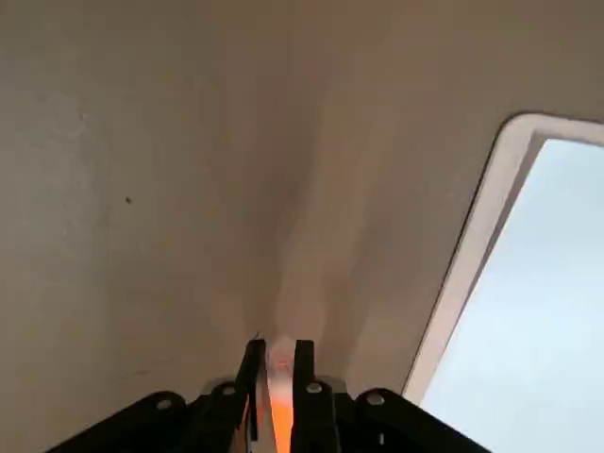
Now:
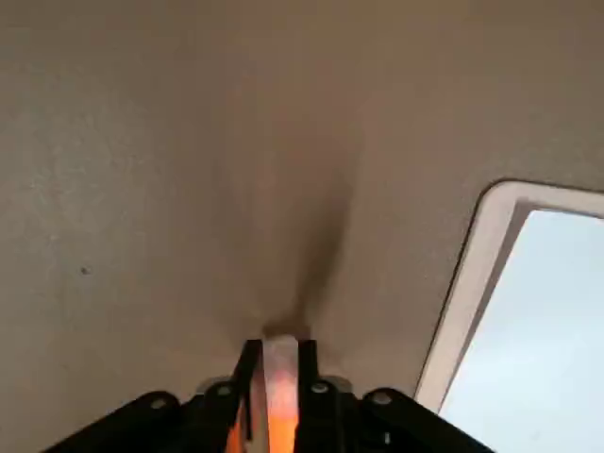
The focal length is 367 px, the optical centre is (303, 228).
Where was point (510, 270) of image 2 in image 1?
[524, 201]
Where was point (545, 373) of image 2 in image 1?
[552, 301]
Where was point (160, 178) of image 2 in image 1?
[200, 112]
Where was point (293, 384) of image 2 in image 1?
[320, 310]
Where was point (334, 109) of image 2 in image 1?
[366, 44]
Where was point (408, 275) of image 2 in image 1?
[428, 206]
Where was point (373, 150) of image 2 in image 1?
[400, 84]
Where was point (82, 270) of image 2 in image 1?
[124, 203]
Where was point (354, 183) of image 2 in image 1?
[381, 116]
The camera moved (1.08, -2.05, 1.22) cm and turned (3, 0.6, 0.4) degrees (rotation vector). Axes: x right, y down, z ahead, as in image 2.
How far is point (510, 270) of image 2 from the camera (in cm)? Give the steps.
Same point in image 1: (524, 201)
Lens distortion: small
With the camera's turn undone = (524, 201) rotated by (-3, -0.6, -0.4) degrees = (518, 219)
Disparity in y = 219 - 270 = -51 px
Pixels from centre = 219 - 228 = -9 px
Depth = (focal length * move down - pixels from centre * move ahead) / disparity = (367 * (-2.05) - (-9) * 1.22) / (-51) = (-752.35 - (-10.98)) / (-51) = -741.37 / (-51) = 14.5 cm
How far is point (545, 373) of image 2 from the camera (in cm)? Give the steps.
Same point in image 1: (552, 301)
Lens distortion: small
With the camera's turn undone = (552, 301) rotated by (-3, -0.6, -0.4) degrees = (550, 319)
Disparity in y = 319 - 373 = -54 px
Pixels from centre = 319 - 228 = 91 px
Depth = (focal length * move down - pixels from centre * move ahead) / disparity = (367 * (-2.05) - 91 * 1.22) / (-54) = (-752.35 - 111.02) / (-54) = -863.37 / (-54) = 16.0 cm
